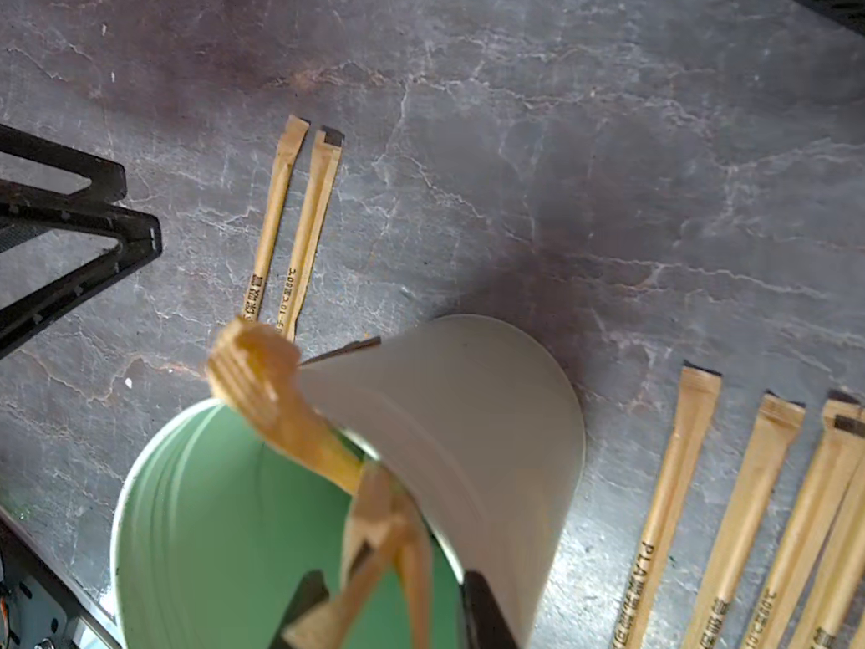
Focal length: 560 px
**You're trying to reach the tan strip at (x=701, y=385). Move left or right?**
right

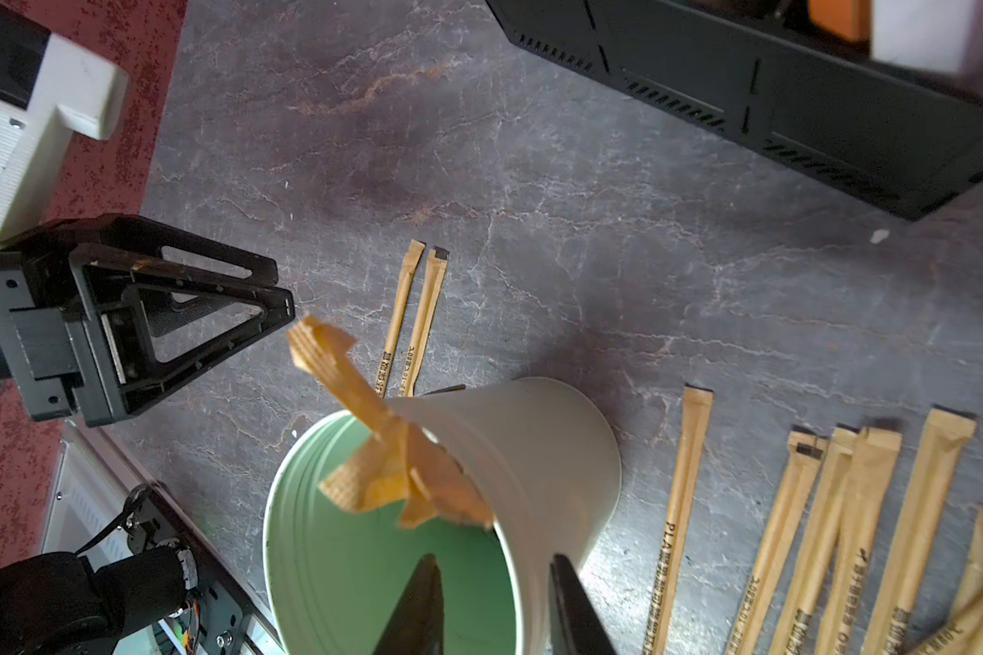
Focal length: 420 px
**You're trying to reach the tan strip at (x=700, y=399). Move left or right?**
right

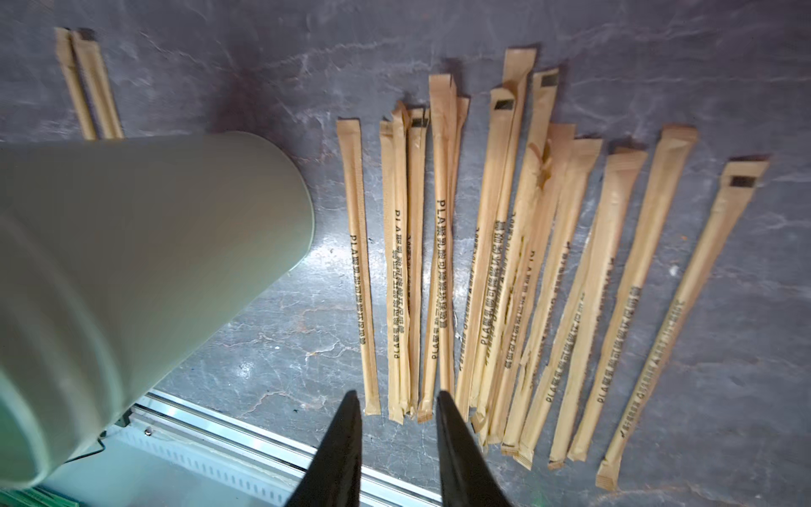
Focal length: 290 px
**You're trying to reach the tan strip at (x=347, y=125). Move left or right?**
left

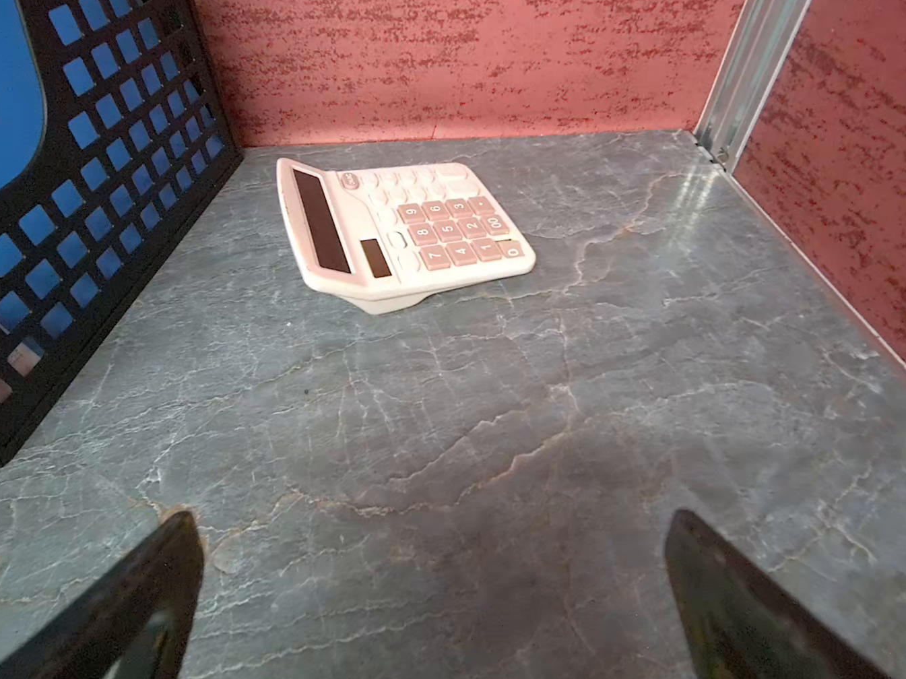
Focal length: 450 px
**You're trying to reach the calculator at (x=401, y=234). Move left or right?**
left

